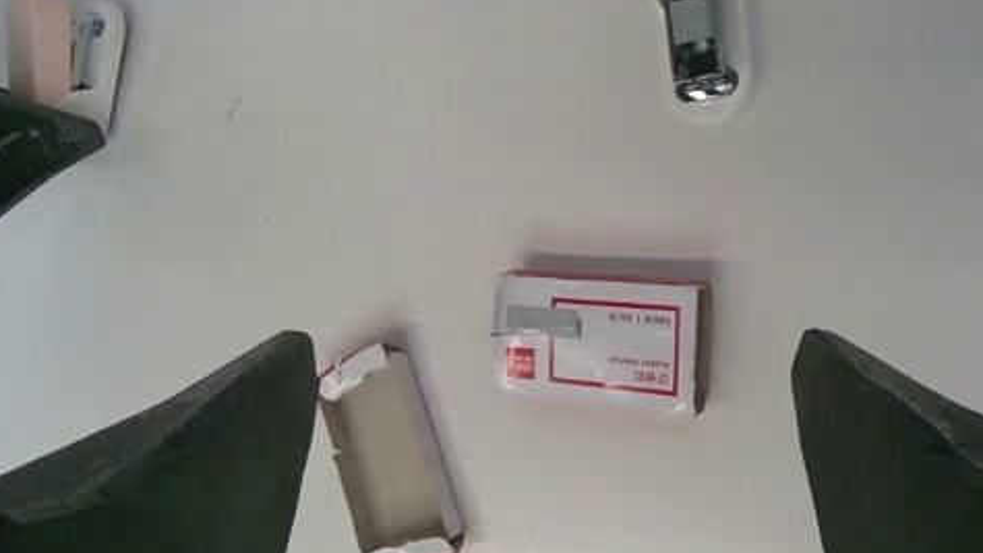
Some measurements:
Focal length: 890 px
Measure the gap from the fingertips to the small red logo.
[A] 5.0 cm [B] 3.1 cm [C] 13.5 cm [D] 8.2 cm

C

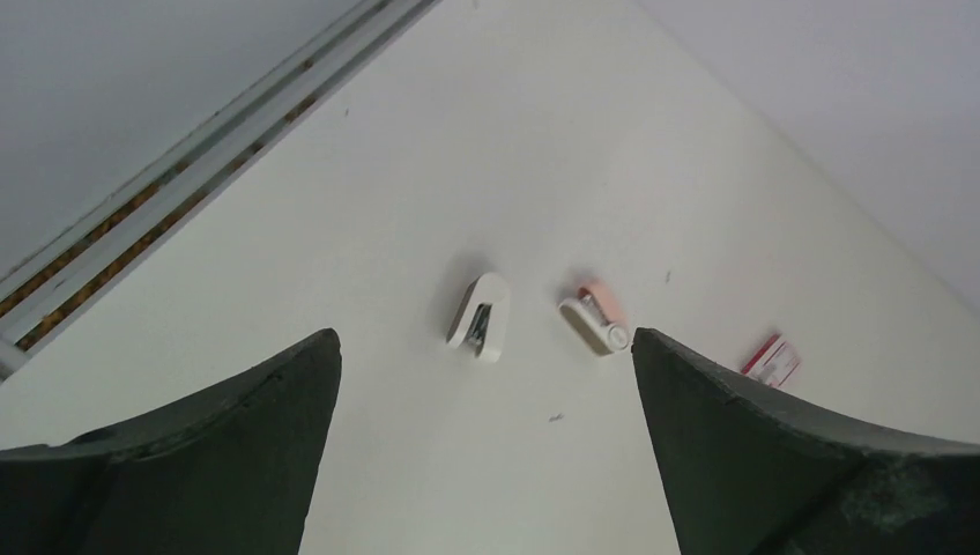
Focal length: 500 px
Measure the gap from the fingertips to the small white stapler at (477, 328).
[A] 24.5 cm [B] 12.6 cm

A

